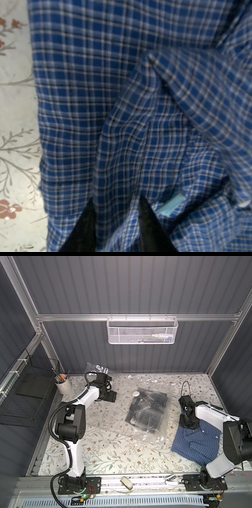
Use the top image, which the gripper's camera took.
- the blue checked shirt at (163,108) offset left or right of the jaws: right 2.3 cm
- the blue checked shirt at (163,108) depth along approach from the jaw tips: 1.1 cm
